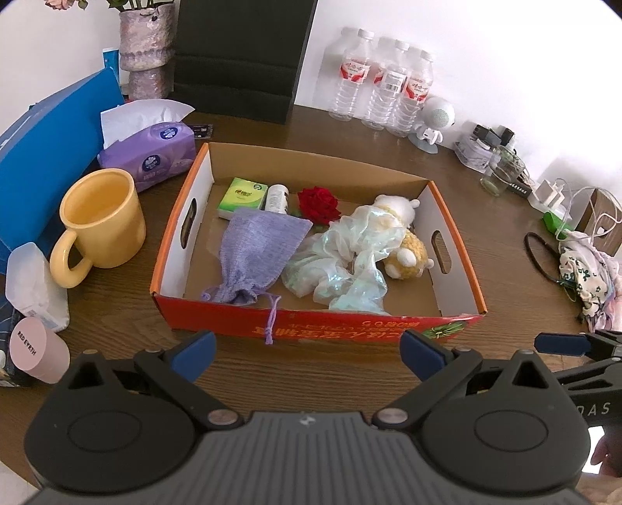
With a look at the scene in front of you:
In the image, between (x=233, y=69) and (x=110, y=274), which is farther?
(x=233, y=69)

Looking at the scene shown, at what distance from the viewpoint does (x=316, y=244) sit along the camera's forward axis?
1.023 feet

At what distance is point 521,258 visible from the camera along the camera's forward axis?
472 mm

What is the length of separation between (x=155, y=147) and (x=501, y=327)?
1.806 feet

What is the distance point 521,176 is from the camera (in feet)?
2.059

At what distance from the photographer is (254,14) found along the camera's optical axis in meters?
0.362

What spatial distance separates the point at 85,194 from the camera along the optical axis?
267 millimetres

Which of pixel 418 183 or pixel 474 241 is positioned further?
pixel 474 241

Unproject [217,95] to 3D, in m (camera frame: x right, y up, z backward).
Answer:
(-0.183, 0.331, -0.496)

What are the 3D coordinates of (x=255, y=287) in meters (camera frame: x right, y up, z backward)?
(-0.053, -0.026, -0.281)

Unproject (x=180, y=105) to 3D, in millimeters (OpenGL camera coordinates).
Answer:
(-176, 213, -329)

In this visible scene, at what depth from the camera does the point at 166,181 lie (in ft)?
1.258

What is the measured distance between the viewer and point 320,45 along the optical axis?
50.7 cm

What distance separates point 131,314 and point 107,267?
0.070m

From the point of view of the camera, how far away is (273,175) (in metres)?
0.389

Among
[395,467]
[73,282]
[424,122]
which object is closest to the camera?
[395,467]

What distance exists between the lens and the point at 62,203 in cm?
23.1

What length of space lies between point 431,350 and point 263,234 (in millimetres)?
234

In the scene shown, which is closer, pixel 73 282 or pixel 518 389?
pixel 518 389

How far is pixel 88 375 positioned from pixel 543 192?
927 mm

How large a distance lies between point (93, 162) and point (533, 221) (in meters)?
0.930

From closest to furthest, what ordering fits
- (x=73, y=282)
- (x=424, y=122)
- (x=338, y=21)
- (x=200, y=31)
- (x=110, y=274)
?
1. (x=73, y=282)
2. (x=110, y=274)
3. (x=200, y=31)
4. (x=338, y=21)
5. (x=424, y=122)

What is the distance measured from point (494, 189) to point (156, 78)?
0.818 metres
